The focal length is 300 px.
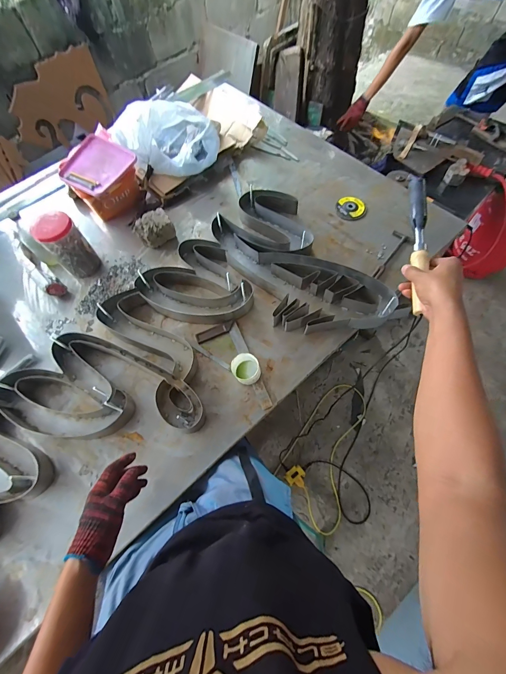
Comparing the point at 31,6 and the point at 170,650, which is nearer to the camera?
the point at 170,650

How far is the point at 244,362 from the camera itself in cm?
76.4

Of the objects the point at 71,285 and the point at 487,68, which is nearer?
the point at 71,285

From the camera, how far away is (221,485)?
62.8 cm

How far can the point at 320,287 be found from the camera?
0.82 metres

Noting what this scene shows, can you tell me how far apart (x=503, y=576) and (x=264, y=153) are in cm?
124.6

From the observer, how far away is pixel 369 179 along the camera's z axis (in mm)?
1024

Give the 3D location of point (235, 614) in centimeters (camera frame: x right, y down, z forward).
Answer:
(-1.6, 25.7, 28.1)

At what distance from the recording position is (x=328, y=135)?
5.843 feet

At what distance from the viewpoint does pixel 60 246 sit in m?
0.82

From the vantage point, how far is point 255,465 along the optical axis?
0.67 metres

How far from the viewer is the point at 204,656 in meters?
0.24

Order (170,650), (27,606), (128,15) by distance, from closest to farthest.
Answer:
(170,650), (27,606), (128,15)

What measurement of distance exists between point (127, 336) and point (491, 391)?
1607 mm

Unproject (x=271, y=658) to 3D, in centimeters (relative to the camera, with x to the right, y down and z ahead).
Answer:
(1.4, 24.6, 23.1)

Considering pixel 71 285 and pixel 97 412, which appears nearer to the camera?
pixel 97 412

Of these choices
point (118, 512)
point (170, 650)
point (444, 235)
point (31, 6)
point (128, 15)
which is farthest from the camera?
point (128, 15)

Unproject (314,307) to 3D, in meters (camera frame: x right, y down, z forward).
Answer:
(0.166, -0.080, 0.826)

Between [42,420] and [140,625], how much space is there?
590 mm

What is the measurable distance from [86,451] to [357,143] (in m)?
2.33

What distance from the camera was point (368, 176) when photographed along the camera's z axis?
1.03 meters

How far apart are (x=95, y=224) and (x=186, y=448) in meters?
0.85

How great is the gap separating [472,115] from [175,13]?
1677 millimetres
